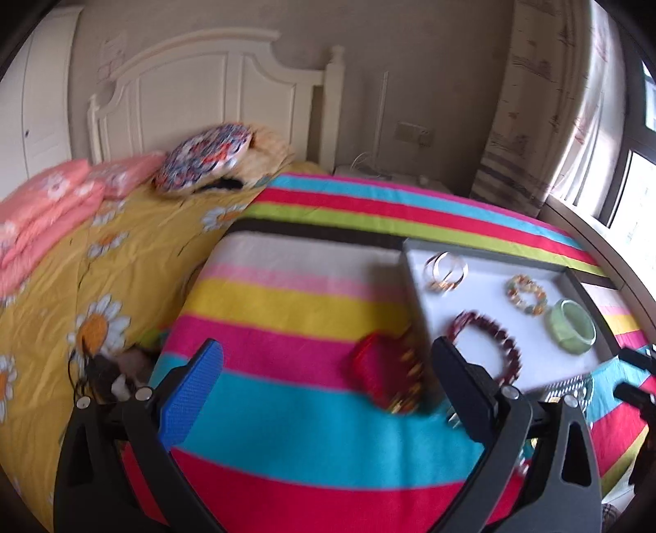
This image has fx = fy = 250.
Of the spot at pixel <189, 264> and the white tray at pixel <414, 287>, which lies nearer to the camera?
The white tray at pixel <414, 287>

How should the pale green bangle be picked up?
Grip it gently by its rim and lift it slowly, since it could chip or crack if squeezed or dropped.

The point at pixel <287, 312> is how far from the camera in mm? Roughly is fine.
208 mm

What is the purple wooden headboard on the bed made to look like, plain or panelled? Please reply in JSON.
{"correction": "The headboard is not purple; it is white or cream.", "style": "panelled"}

i need the depth for the spot at pixel <491, 100>
Give it in mm. Roughly is fine.
793 mm

distance camera the spot at pixel <367, 194>
Give it in mm. Roughly is fine.
429 mm

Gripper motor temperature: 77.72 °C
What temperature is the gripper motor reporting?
The gripper motor is reporting 77.72 °C.

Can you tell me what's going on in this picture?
A robot gripper is reaching over a colourful striped cloth where bracelets and bangles are laid out in and around a tray, with a bed in a yellow floral cover beside it.

